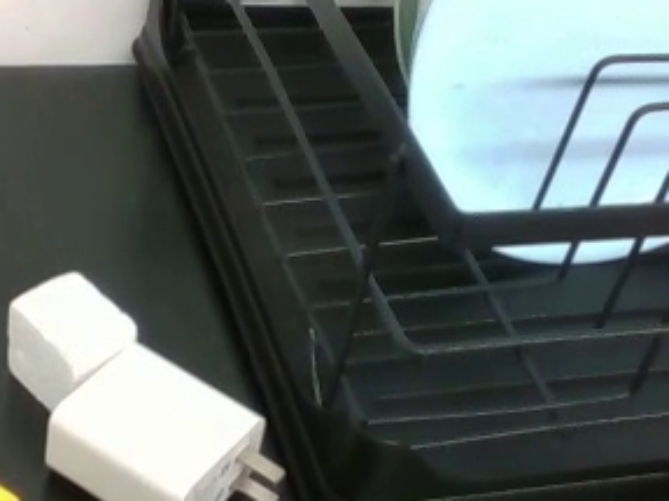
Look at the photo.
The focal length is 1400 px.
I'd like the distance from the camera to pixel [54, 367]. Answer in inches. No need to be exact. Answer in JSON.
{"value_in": 19}
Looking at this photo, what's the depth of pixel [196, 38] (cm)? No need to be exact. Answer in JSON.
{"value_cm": 66}
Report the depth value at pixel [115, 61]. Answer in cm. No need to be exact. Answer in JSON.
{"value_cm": 70}
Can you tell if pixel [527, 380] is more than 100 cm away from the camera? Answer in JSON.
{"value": false}
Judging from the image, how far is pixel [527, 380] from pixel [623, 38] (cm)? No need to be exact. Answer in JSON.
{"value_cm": 15}
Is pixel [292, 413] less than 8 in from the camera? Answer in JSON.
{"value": false}
